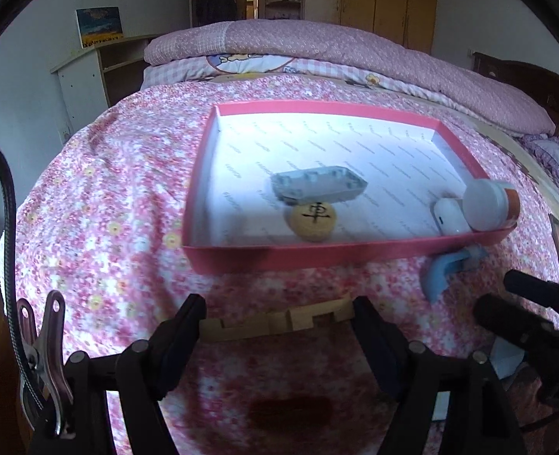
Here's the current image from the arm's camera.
Input: Say which is nearer to the lens: the pink tray near <217, 257> or the white case near <449, 217>.
Output: Out of the pink tray near <217, 257> and the white case near <449, 217>, closest to the camera is the pink tray.
Input: Which of the grey plastic block near <318, 186> and the point at <441, 178> is at the greater distance from the camera?
Output: Between the point at <441, 178> and the grey plastic block near <318, 186>, the one that lies farther from the camera is the point at <441, 178>.
Input: Compare the notched wooden bar near <275, 322> with the point at <409, 359>: which one is closer to the camera?
Output: In the comparison between the notched wooden bar near <275, 322> and the point at <409, 359>, the closer to the camera is the point at <409, 359>.
Input: Find which of the point at <351, 252> and the point at <168, 104> lies farther from the camera.
Output: Of the point at <351, 252> and the point at <168, 104>, the camera is farther from the point at <168, 104>.
